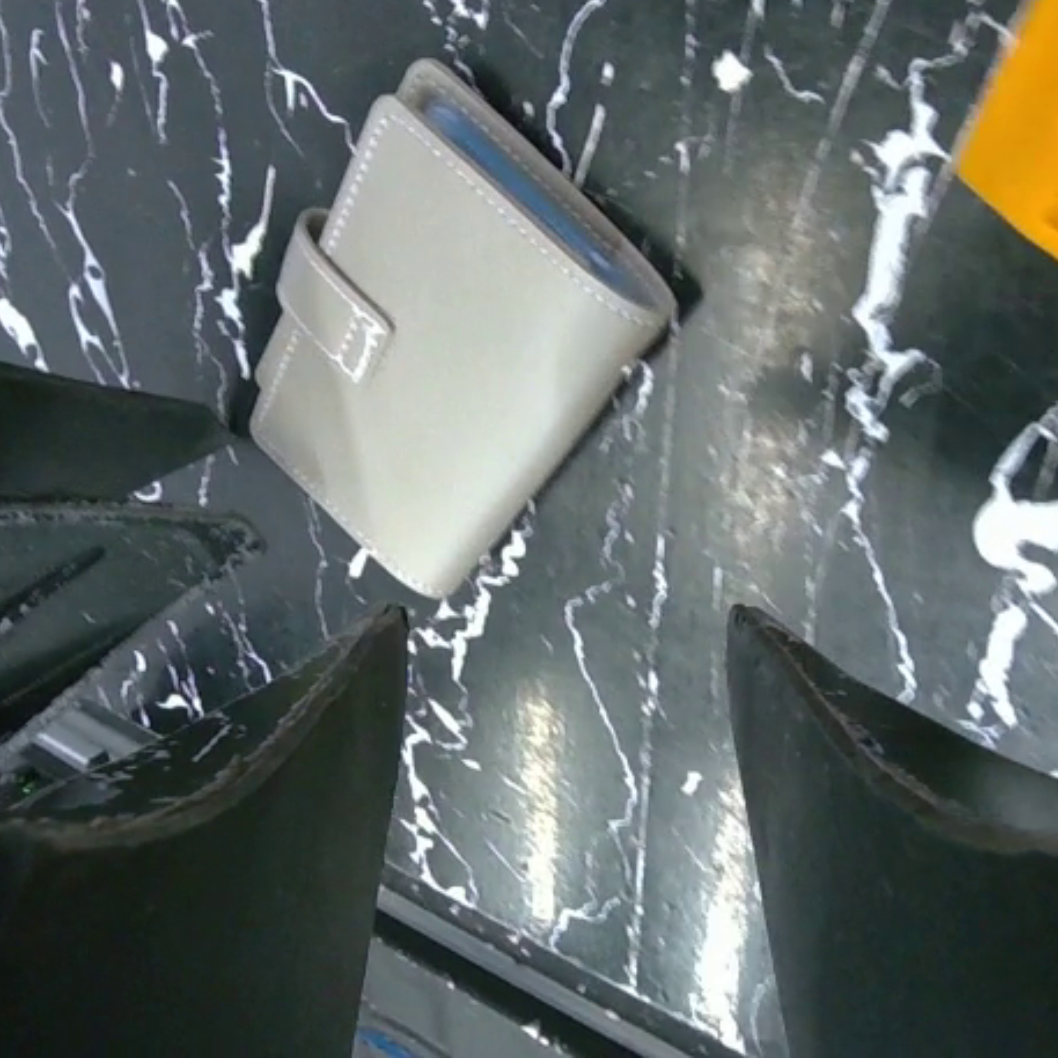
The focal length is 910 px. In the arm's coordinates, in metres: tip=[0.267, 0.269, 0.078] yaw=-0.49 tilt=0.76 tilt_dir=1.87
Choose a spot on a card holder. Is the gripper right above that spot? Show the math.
Card holder: pixel (471, 311)
Where the gripper would land: (737, 511)
Offset right in the image ~ -0.053 m
Offset up in the image ~ 0.043 m
Image right, in the arm's axes = (cos(yaw), sin(yaw)) = (cos(-0.49), sin(-0.49)) = (0.882, -0.471)
Image up, in the arm's axes = (-sin(yaw), cos(yaw)) = (0.471, 0.882)
Move = offset right * image right + offset up * image up = -0.053 * (0.882, -0.471) + 0.043 * (0.471, 0.882) = (-0.026, 0.063) m
Goal = tip + move = (0.267, 0.269) + (-0.026, 0.063) = (0.241, 0.332) m
Length of the move = sqrt((-0.026)**2 + 0.063**2) = 0.068 m
Lined up (within 0.02 m)? 0.068 >= 0.02, so no
